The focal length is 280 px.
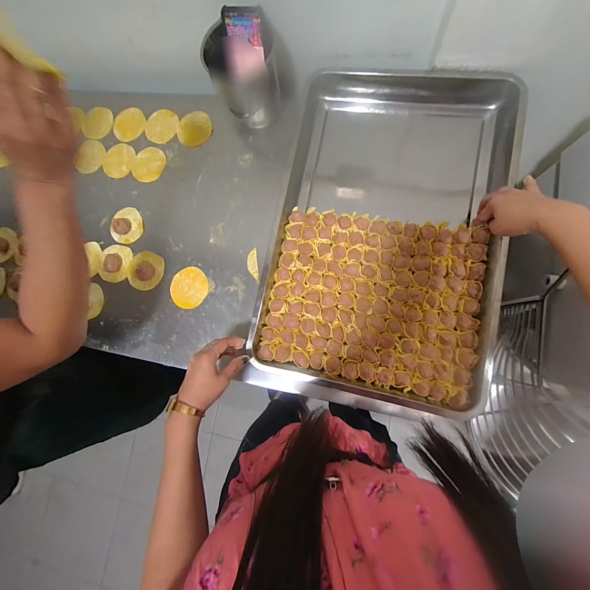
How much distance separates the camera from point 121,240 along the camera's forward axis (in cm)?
59.3

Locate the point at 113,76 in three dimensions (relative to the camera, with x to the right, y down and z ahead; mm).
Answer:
(-392, -470, 594)

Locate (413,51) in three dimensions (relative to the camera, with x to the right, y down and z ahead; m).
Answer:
(0.218, -0.448, 0.508)

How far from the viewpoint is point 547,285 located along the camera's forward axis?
1.572 ft

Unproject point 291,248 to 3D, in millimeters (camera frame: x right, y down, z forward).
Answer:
(-7, -88, 518)

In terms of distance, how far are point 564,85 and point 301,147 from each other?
0.47 meters

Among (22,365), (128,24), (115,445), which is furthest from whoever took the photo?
(115,445)

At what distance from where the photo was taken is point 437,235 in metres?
0.47

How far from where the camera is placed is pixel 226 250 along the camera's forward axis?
1.857ft

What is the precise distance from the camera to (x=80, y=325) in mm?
405

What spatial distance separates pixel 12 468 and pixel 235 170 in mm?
682

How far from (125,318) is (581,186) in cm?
88.2

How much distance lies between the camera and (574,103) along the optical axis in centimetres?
50.5

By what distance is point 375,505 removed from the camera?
21.2cm

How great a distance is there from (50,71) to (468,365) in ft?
2.07

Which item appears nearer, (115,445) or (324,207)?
(324,207)

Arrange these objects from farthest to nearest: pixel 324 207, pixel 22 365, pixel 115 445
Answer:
pixel 115 445 > pixel 324 207 > pixel 22 365

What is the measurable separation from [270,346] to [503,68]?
0.62 metres

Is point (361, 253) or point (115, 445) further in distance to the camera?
point (115, 445)

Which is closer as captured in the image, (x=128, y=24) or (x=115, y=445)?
(x=128, y=24)

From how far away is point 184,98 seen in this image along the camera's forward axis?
0.61 m

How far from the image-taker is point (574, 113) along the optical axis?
1.728 feet

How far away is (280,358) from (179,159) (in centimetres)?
48.8
